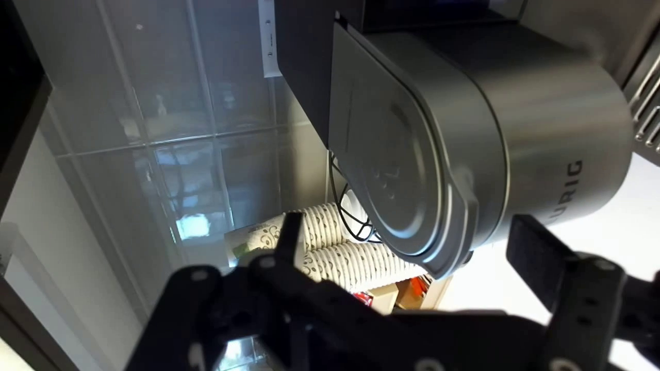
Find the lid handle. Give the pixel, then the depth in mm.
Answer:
[457,226], 180 mm

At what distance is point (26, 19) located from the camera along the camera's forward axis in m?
0.447

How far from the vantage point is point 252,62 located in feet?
1.894

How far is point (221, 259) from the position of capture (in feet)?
2.732

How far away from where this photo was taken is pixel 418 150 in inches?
7.58

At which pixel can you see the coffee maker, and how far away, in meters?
(556, 124), 0.198 meters

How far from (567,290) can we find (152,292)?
87.5 centimetres

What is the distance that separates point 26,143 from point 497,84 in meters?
0.448

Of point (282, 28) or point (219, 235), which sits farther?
point (219, 235)

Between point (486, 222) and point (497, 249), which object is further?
point (497, 249)

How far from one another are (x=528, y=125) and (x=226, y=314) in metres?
0.169

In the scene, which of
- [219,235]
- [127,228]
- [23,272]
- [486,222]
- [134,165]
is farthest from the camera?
[219,235]

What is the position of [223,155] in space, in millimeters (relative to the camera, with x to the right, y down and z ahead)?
(-192, -56, 664)

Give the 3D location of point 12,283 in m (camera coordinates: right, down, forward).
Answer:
(-0.272, 0.082, 0.321)

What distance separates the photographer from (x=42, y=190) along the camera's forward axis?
1.546ft

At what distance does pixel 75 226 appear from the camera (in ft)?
1.869

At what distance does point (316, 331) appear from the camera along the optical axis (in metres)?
0.088

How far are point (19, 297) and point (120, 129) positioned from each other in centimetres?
31.2

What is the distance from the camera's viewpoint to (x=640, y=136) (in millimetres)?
363
